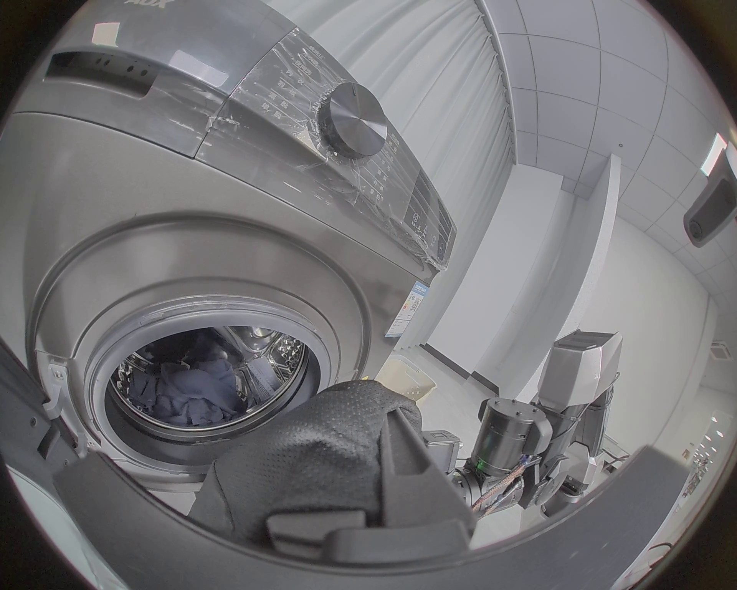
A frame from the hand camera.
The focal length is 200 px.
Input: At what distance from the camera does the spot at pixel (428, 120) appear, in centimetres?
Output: It's roughly 85 cm from the lens.
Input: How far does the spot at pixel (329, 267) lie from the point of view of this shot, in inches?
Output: Close to 8 in.
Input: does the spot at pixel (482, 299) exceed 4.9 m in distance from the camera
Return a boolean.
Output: False
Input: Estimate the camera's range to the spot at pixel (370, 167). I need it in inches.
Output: Approximately 6 in.
